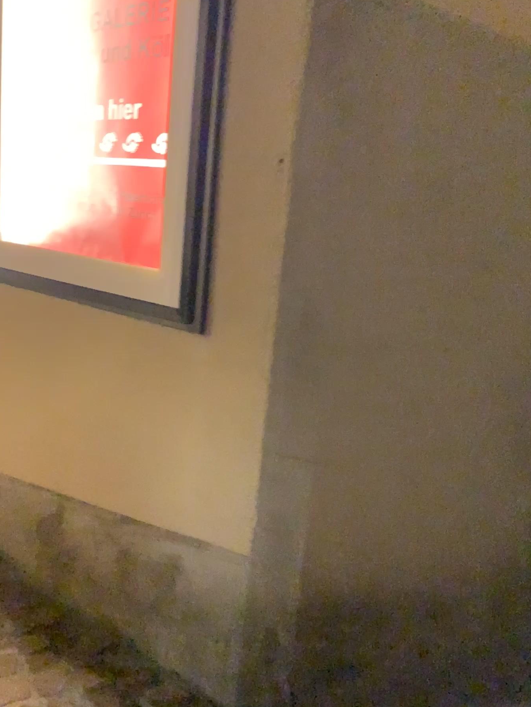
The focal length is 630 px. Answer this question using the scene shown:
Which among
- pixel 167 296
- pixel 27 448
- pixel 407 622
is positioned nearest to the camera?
pixel 167 296

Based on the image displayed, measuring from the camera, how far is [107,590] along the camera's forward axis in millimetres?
1916

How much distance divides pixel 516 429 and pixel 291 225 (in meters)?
0.88

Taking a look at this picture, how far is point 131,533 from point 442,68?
1.44 meters

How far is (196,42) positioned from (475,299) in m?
0.88

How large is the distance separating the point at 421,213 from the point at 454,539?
34.8 inches

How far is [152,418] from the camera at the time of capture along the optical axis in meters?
1.69

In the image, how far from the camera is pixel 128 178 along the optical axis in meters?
1.78

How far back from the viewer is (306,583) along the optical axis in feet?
4.90

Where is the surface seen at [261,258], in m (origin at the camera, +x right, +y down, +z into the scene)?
(-0.01, -0.21, 1.39)

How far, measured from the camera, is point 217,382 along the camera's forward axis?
151 centimetres

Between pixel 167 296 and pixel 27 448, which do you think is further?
pixel 27 448

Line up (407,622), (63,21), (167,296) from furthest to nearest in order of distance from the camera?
(63,21) > (407,622) > (167,296)

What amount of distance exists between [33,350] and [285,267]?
1074mm

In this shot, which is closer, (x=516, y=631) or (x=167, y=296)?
(x=167, y=296)

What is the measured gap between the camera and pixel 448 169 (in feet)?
4.58

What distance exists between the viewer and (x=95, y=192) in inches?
74.8

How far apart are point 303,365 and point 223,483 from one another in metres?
0.38

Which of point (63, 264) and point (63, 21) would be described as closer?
point (63, 264)

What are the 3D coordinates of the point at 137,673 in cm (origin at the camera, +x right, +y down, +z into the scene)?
(-35, 87, 172)

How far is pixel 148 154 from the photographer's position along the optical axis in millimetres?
1709

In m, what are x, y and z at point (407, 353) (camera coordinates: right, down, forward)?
(0.33, 0.00, 1.46)

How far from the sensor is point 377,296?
1.39 meters
